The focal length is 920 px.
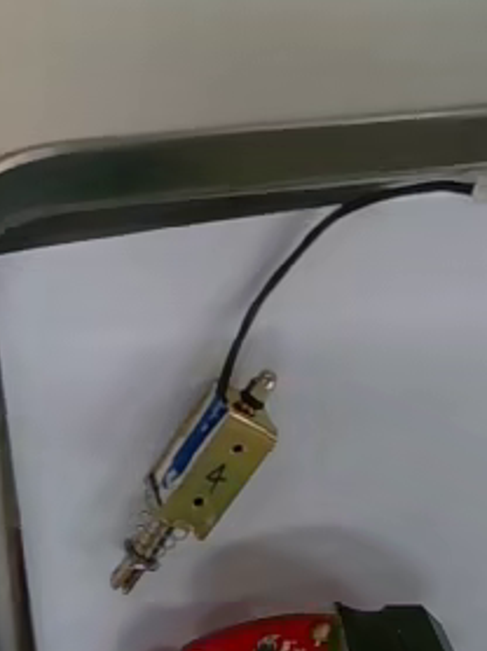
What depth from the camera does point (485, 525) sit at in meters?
0.251

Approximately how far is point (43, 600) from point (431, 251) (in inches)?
4.78

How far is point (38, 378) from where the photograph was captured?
0.199 m

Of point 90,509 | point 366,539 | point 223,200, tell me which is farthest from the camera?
point 366,539

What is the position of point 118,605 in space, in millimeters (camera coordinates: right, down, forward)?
(-30, 67, 228)

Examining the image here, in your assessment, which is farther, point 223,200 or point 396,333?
point 396,333

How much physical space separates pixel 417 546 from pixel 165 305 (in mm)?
97

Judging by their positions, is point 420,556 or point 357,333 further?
point 420,556

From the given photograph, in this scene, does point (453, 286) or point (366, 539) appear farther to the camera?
point (366, 539)

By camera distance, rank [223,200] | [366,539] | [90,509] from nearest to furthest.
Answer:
[223,200] < [90,509] < [366,539]

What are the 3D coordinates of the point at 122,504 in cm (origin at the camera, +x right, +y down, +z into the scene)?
(-2.8, 4.1, 21.8)

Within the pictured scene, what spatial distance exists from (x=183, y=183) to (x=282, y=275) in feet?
0.158

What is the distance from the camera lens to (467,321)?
22.6cm

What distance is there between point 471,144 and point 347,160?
0.081 feet

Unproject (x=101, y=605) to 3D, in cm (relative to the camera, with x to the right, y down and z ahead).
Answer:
(-3.4, 6.6, 22.7)

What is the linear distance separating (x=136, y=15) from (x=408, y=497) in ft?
0.445

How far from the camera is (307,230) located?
204 mm

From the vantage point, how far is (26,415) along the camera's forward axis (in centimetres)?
20.2

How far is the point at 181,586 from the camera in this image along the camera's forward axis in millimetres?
232

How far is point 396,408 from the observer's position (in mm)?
230

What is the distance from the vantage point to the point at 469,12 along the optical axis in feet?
0.659

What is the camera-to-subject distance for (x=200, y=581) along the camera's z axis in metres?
0.233
